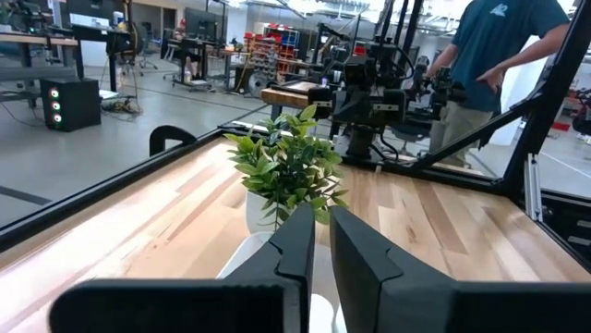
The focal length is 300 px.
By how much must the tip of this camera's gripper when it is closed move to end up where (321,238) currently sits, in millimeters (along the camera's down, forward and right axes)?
(79, 318, 25)

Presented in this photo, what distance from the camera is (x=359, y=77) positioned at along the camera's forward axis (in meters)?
0.554

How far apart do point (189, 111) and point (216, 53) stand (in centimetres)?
115.3

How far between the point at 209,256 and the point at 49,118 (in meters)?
3.639

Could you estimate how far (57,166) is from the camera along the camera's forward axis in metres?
2.340

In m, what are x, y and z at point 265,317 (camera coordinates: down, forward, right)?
(0.018, 0.037, -0.004)

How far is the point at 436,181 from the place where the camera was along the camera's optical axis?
717mm

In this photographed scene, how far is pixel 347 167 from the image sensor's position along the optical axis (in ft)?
2.359

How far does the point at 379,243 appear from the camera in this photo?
7.5cm

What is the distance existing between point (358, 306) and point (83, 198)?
0.455 metres

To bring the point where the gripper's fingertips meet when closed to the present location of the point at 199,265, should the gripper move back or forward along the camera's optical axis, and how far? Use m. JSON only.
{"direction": "forward", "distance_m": 0.233}

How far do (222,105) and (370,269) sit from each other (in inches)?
180.89

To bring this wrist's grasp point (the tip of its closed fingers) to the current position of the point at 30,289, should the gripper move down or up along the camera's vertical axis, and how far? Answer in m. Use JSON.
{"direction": "down", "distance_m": 0.094}

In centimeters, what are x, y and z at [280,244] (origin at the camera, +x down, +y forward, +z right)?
(1.9, 7.3, -0.4)

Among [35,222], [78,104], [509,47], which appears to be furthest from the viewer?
[78,104]

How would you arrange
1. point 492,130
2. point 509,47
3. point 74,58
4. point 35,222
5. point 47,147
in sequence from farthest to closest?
point 74,58 > point 47,147 > point 509,47 > point 492,130 > point 35,222

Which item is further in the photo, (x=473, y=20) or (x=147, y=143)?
(x=147, y=143)

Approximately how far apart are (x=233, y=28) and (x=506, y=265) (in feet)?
15.321

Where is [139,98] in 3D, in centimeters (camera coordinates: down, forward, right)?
(-99.0, 418.1, -221.5)

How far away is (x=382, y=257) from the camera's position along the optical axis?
2.67 inches

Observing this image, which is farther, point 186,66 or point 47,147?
point 186,66

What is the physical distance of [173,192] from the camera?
0.484 meters

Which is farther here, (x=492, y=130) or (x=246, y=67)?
(x=246, y=67)

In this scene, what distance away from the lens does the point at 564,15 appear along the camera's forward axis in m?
1.164

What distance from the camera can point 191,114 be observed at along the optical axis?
3841 millimetres

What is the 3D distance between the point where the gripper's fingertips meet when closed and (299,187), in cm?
25.9

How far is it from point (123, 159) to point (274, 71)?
2314 millimetres
